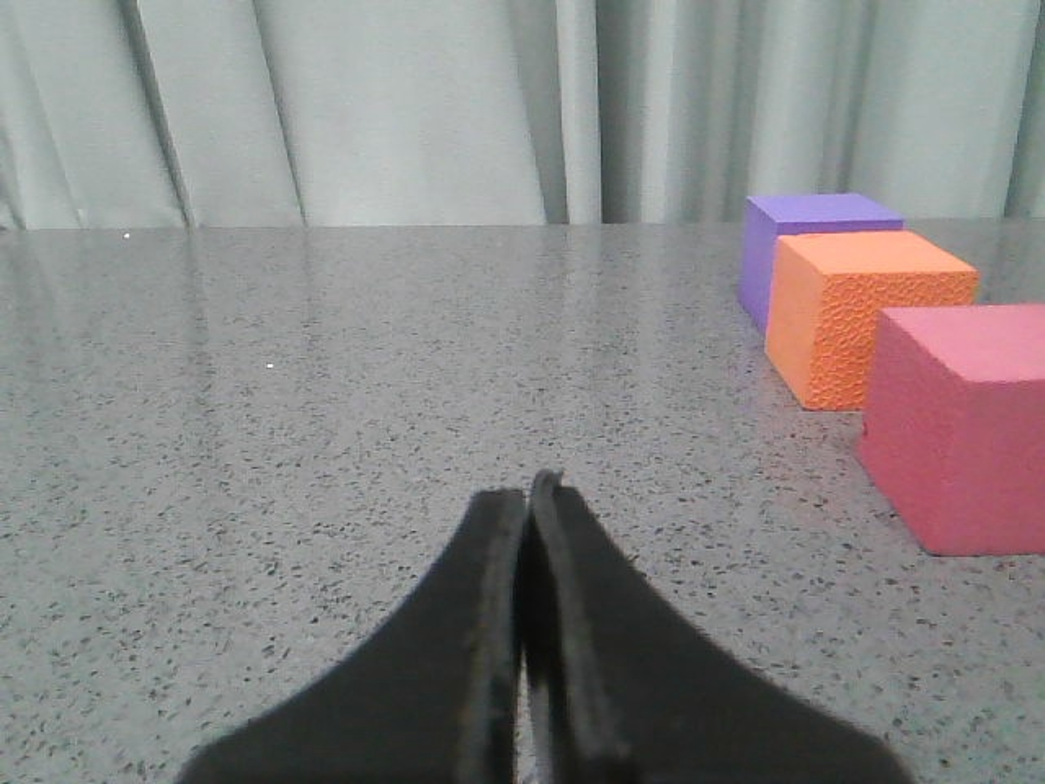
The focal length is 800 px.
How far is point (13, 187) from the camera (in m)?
0.650
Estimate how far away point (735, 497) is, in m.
0.277
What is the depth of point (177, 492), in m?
0.292
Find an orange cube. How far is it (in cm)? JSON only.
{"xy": [833, 278], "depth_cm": 31.4}
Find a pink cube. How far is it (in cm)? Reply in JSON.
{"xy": [952, 445], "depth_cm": 23.1}
